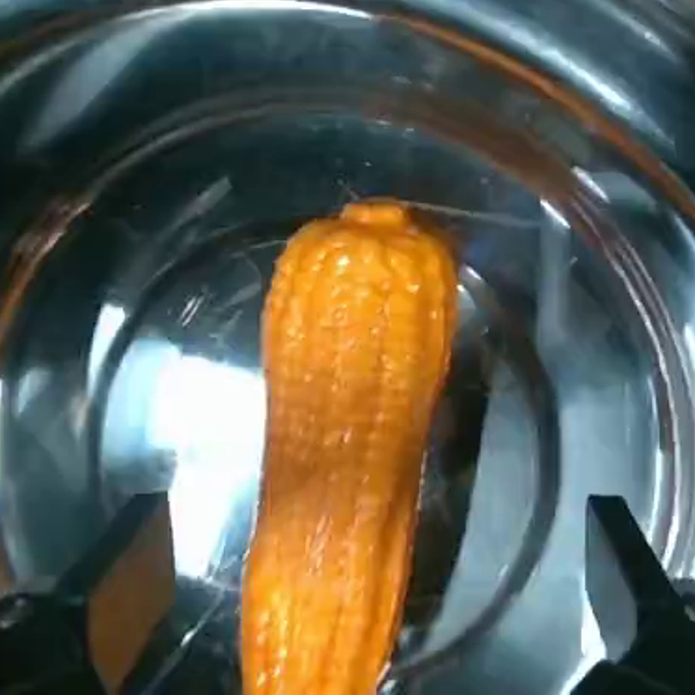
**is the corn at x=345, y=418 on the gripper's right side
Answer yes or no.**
no

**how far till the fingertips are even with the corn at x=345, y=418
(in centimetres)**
That'd be 1.9 centimetres.

